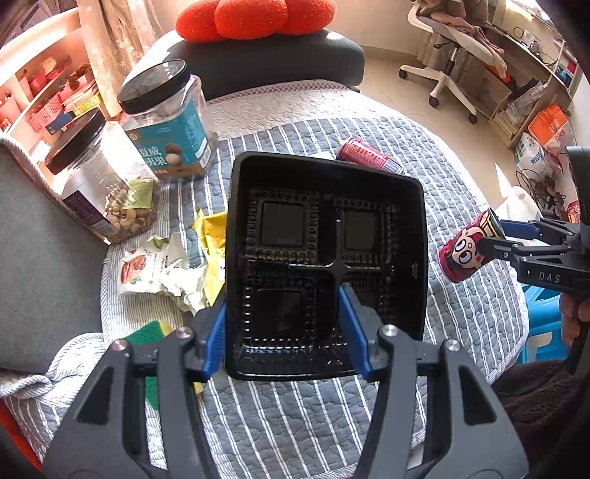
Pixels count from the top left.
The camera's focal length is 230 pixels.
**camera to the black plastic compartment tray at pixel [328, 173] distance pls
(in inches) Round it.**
5 inches

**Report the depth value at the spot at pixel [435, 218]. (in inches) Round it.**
11 inches

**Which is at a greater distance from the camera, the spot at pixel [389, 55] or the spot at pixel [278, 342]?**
the spot at pixel [389, 55]

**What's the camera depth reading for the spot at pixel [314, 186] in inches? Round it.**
5 inches

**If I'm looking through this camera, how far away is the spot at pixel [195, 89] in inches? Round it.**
9 inches

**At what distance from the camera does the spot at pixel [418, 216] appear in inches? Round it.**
5 inches

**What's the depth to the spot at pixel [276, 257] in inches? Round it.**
5 inches

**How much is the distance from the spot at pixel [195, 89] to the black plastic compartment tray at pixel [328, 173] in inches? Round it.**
9 inches

